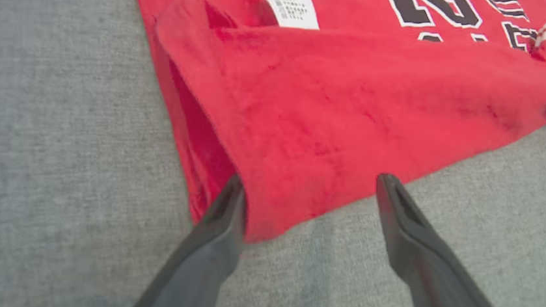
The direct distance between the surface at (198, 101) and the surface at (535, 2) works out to 30.2 cm.
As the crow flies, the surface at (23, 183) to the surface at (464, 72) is 20.3 cm.
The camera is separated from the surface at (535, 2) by 24.8 cm.
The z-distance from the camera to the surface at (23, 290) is 9.4 cm.
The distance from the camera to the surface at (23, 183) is 10.2 cm.
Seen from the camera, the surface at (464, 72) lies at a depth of 17.0 cm.
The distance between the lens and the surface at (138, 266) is 10.4 cm.
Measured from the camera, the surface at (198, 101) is 11.7 cm away.
